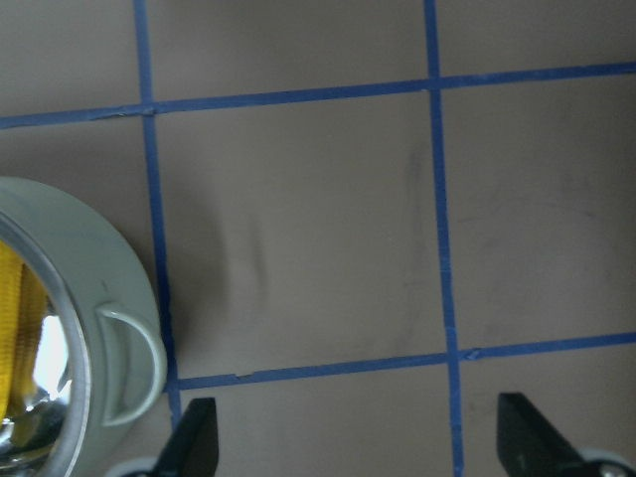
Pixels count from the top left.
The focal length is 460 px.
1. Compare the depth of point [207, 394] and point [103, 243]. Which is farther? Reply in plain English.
Comparing point [207, 394] with point [103, 243], the object at greater depth is point [207, 394].
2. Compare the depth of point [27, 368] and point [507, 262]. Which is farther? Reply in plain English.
Comparing point [27, 368] with point [507, 262], the object at greater depth is point [507, 262].
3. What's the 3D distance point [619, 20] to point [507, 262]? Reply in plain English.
Going straight from point [619, 20] to point [507, 262] covers 8.8 inches.
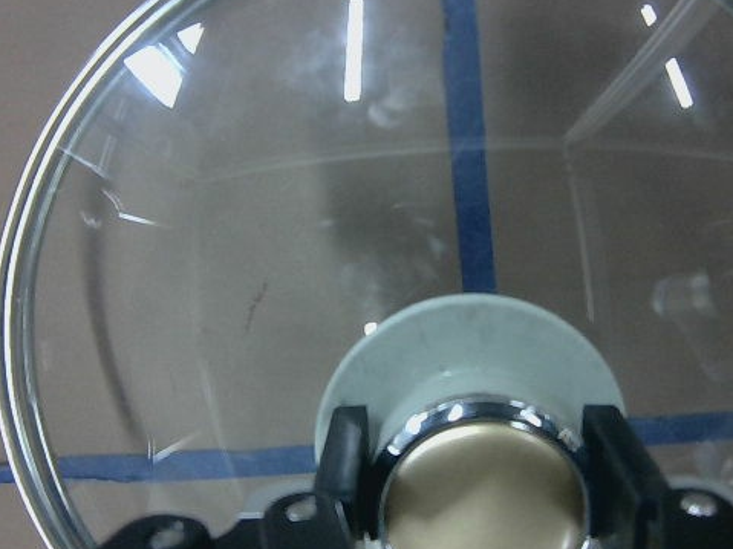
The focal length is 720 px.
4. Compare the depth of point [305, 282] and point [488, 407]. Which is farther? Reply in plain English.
Comparing point [305, 282] with point [488, 407], the object at greater depth is point [305, 282].
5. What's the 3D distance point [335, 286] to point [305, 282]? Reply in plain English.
Going straight from point [335, 286] to point [305, 282] covers 0.4 inches.
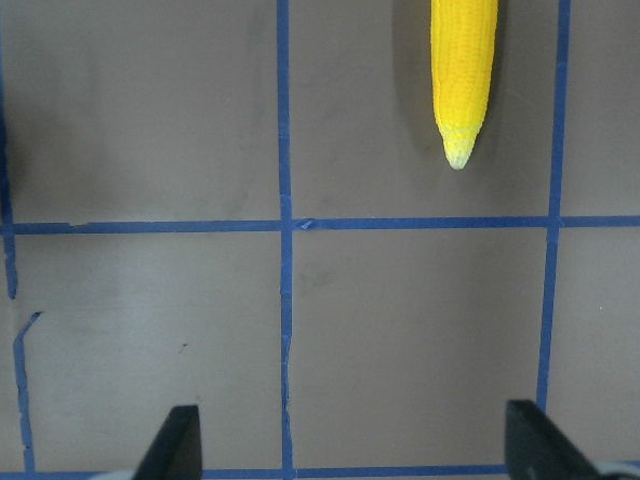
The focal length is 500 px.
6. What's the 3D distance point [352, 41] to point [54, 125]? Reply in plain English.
Going straight from point [352, 41] to point [54, 125] covers 10.2 inches.
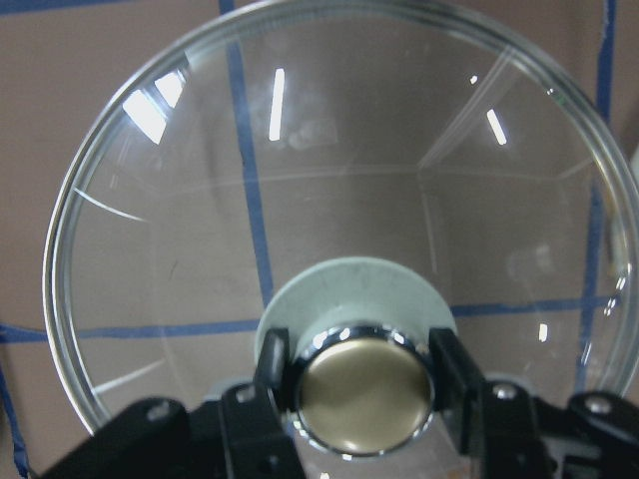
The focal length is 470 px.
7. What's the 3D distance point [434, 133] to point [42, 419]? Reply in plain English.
Going straight from point [434, 133] to point [42, 419] covers 16.1 inches.
